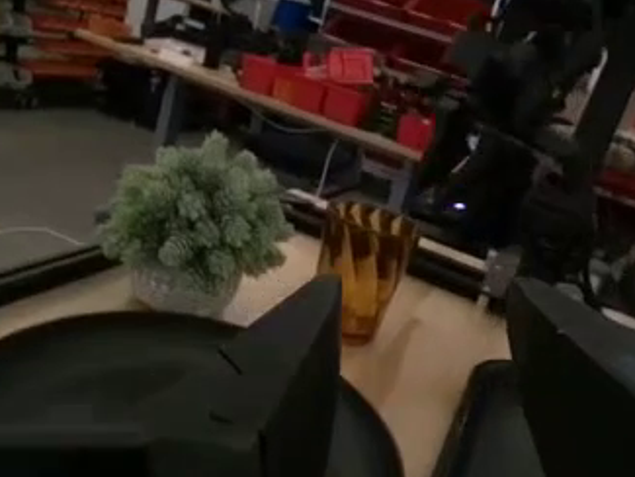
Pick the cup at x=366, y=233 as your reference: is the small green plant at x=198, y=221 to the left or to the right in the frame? left
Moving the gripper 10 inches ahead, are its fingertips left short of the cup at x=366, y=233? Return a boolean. True
